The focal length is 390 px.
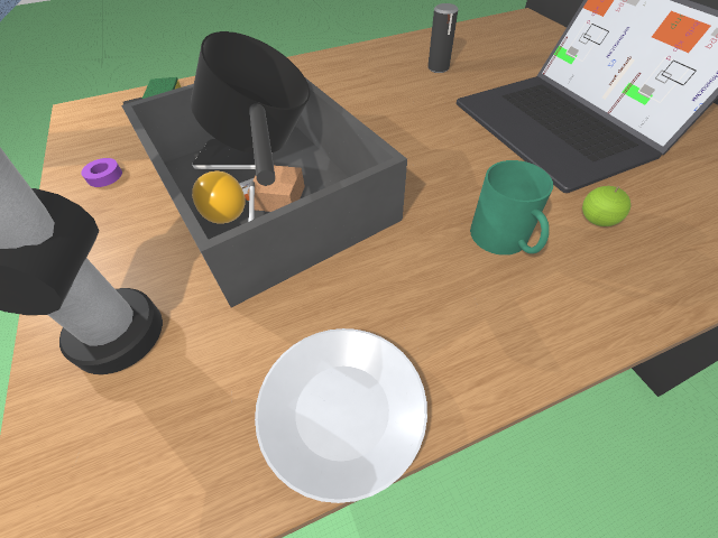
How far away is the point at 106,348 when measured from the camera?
465mm

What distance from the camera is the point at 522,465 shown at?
1098mm

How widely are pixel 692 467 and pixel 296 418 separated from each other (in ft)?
4.129

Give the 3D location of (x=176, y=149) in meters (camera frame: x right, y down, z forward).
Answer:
(-0.351, -0.230, 0.742)

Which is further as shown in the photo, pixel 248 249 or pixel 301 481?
pixel 248 249

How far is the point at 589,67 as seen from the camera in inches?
31.60

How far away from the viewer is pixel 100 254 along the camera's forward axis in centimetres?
60.5

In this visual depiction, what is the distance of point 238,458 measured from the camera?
0.417 meters

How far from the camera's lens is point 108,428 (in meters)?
0.440

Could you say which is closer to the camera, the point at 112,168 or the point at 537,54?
the point at 112,168

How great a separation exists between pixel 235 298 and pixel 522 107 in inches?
27.71

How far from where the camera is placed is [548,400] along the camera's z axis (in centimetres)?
44.7

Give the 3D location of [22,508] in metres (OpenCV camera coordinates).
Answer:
(-0.343, 0.244, 0.394)

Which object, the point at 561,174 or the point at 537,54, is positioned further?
the point at 537,54

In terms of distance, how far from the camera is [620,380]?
4.079 feet

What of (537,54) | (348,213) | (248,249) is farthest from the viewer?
(537,54)

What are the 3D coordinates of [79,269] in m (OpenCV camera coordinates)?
(-0.287, 0.001, 0.395)

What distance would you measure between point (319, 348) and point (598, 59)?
813 mm

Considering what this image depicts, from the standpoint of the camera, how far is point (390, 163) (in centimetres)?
53.6

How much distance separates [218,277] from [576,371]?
0.455 m

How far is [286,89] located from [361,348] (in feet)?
1.583

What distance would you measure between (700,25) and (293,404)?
0.889 metres

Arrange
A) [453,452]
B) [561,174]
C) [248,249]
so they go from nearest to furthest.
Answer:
[453,452] < [248,249] < [561,174]
